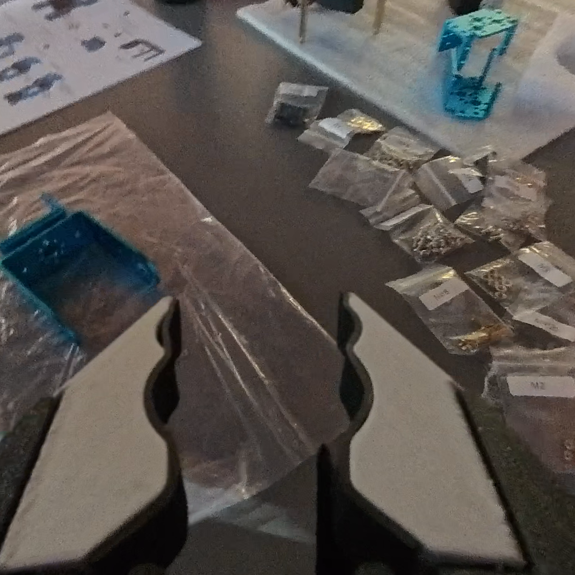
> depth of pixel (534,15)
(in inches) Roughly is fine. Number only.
18
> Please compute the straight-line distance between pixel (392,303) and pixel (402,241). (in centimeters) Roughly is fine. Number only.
5
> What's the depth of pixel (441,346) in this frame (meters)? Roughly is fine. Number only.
0.23
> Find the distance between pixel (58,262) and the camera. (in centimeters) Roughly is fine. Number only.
26
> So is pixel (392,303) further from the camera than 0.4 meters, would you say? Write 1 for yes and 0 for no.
0
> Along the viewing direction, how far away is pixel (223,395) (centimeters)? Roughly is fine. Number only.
21
